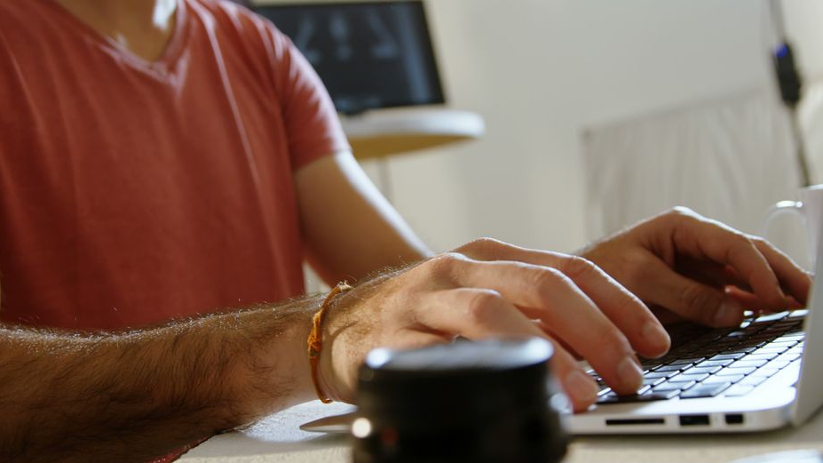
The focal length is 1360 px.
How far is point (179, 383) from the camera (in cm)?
70.9
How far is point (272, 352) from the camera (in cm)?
69.9
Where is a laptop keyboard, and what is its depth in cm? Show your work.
Location: (717, 360)
Opposite edges: (598, 396), (803, 333)
Apparent size = √((803 − 598)² + (396 − 333)²) = 214 px
True size ≈ 10.7 cm
Distance = focal length × true size / apparent size = 1360 × 10.7 / 214 = 68.0 cm
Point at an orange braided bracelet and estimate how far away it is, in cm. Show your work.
Location: (319, 339)
Opposite edges: (317, 396), (337, 284)
Apparent size = √((337 − 317)² + (396 − 284)²) = 114 px
True size ≈ 5.7 cm
Distance = focal length × true size / apparent size = 1360 × 5.7 / 114 = 68.0 cm
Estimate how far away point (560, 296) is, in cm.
62.1
